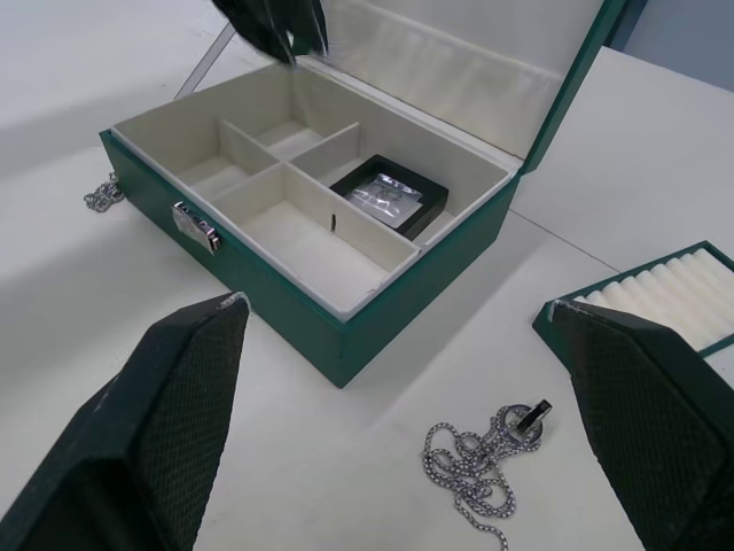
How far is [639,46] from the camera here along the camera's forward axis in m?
0.85

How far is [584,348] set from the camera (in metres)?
0.09

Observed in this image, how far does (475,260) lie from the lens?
31.5cm

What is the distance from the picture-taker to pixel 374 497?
21.3 cm

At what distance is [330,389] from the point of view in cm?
24.7

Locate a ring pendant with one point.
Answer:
(482,458)

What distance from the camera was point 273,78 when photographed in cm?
36.1

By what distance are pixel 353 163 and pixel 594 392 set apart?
303 mm

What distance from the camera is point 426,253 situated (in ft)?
0.78

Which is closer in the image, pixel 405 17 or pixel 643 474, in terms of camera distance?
pixel 643 474

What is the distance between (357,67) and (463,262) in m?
0.18

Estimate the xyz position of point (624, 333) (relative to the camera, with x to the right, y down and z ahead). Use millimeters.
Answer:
(45, 10, 77)

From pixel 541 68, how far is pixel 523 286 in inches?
5.50

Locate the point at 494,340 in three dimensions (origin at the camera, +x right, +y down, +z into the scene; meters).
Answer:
(0.080, 0.041, 0.276)

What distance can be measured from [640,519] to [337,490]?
0.541 feet

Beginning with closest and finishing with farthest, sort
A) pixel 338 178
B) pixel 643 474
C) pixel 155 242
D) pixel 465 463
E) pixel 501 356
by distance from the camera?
1. pixel 643 474
2. pixel 465 463
3. pixel 501 356
4. pixel 155 242
5. pixel 338 178

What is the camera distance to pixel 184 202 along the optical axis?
0.26 m

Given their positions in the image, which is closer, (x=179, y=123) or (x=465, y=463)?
(x=465, y=463)
